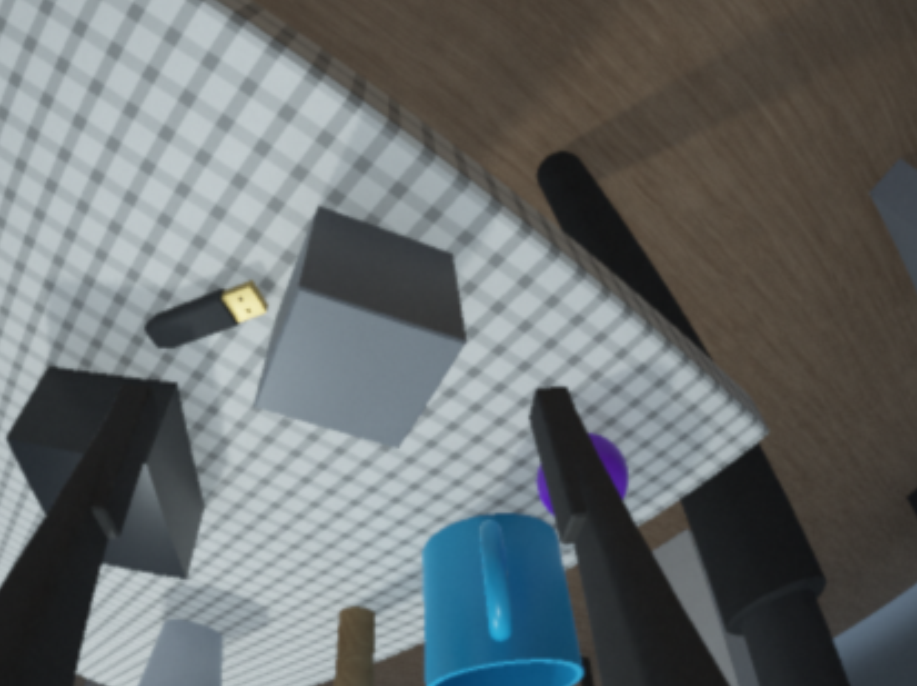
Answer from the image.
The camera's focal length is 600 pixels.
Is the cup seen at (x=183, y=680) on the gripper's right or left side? left
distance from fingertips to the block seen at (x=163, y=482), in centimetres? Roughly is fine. about 14 centimetres
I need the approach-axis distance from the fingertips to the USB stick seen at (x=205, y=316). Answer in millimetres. about 86 millimetres
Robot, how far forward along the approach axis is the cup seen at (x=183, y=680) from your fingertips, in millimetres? about 49 millimetres
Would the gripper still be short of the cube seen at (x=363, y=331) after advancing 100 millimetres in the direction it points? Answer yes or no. no
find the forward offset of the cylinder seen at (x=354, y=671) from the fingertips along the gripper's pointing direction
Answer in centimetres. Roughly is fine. about 5 centimetres
